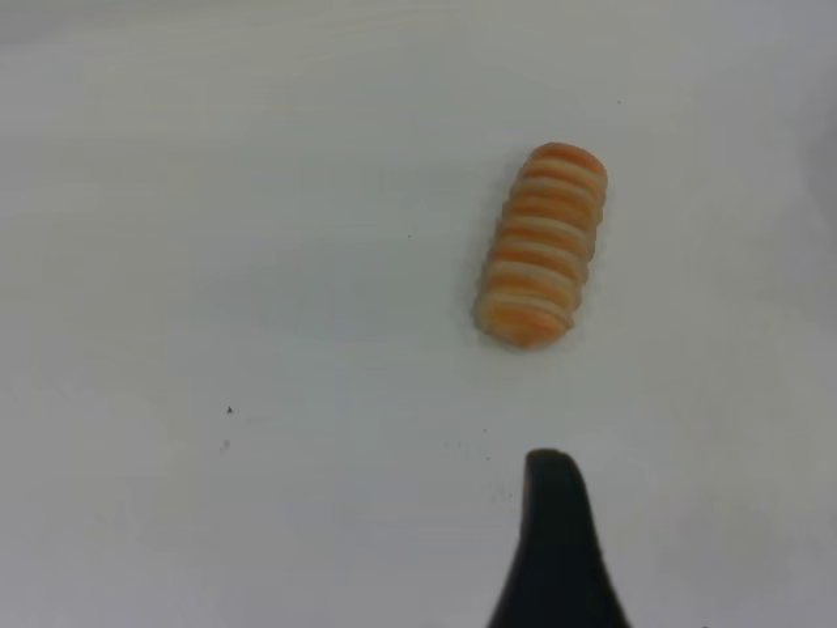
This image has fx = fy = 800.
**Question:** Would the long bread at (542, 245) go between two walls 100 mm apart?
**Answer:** yep

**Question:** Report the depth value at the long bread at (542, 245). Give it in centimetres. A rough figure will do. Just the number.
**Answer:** 50

